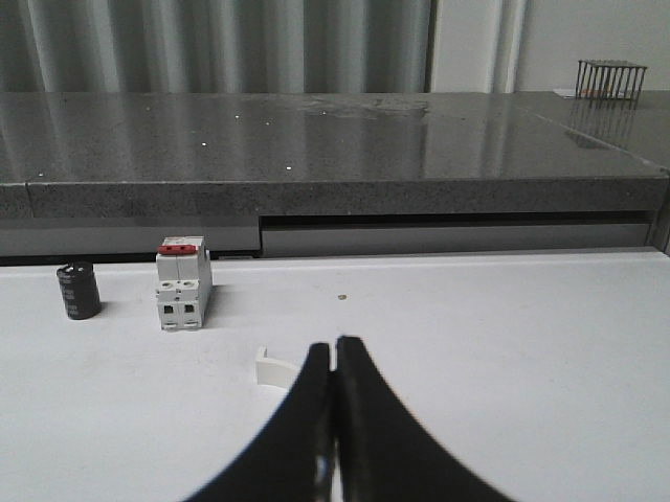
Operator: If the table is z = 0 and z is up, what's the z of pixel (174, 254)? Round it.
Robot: 0.07m
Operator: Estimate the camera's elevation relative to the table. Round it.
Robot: 0.27m
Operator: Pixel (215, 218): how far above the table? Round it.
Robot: 0.05m
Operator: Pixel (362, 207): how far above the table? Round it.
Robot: 0.07m
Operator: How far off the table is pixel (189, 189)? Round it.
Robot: 0.09m
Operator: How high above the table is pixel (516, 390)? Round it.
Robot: 0.00m
